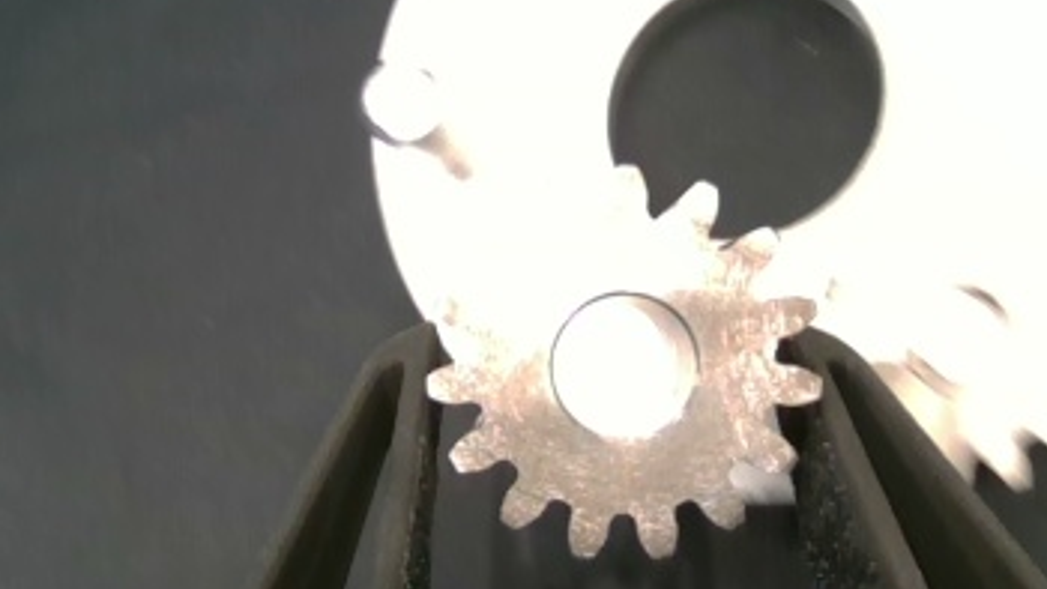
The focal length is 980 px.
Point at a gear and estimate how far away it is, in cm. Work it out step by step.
Position in the image: (638, 318)
Opposite edges: (478, 471), (757, 297)
Size in the image = sqrt((757 - 478)**2 + (471 - 297)**2) = 329 px
Real size ~ 3.5 cm
Depth = focal length * real size / size in the image = 980 * 3.5 / 329 = 10.4 cm
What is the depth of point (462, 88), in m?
0.182
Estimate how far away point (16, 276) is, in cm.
21.7
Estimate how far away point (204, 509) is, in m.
0.202
